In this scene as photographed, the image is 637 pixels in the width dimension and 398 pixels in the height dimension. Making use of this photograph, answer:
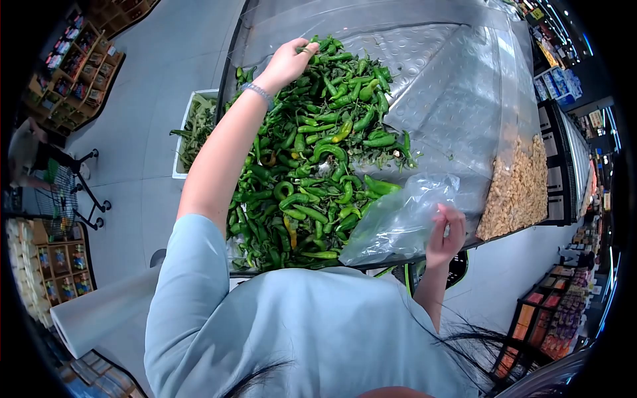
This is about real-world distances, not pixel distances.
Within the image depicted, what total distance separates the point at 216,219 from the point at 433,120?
0.453 metres

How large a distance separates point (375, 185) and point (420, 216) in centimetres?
11.8

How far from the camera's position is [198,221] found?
208 mm

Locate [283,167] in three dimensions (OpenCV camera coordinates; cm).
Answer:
(-6.5, -6.2, 38.4)

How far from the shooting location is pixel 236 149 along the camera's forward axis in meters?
0.264

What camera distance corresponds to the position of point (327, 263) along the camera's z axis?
41.9 cm

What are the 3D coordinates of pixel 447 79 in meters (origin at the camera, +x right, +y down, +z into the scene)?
(0.273, -0.255, 0.310)

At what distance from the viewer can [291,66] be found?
0.265m

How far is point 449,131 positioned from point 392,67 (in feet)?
0.643

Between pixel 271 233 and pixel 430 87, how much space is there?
17.48 inches

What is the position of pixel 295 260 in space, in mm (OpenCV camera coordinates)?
(-47, 127, 423)

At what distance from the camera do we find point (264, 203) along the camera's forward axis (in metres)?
0.401

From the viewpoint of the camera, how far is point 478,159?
428mm

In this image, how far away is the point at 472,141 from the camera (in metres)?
0.402

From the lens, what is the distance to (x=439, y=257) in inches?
11.67

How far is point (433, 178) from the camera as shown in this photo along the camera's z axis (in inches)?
15.11
